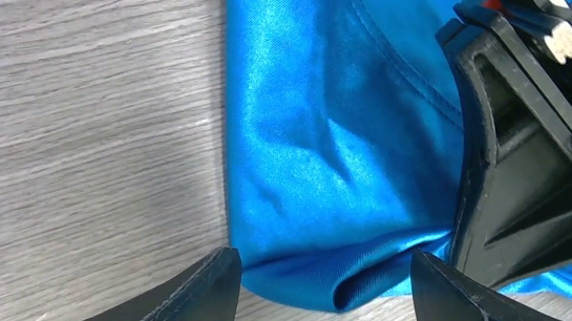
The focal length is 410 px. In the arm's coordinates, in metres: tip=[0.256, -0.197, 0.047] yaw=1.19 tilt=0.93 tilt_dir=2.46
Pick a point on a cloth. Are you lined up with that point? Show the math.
Cloth: at (345, 141)
Where the gripper would land if lowered straight down: (302, 255)
Gap right in the image ≈ 0.022 m
Gap up in the image ≈ 0.050 m
Image right, in the arm's axes = (cos(yaw), sin(yaw)) = (cos(1.19), sin(1.19)) = (0.372, 0.928)
Image up, in the arm's axes = (-sin(yaw), cos(yaw)) = (-0.928, 0.372)
Move = gap right × image right + gap up × image up = 0.022 × (0.372, 0.928) + 0.050 × (-0.928, 0.372) = (-0.038, 0.039) m
Target = tip + move = (0.256, -0.197) + (-0.038, 0.039) = (0.218, -0.158) m
Length of the move = √((-0.038)² + 0.039²) = 0.054 m
Lined up (within 0.02 m)? 0.054 ≥ 0.02, so no
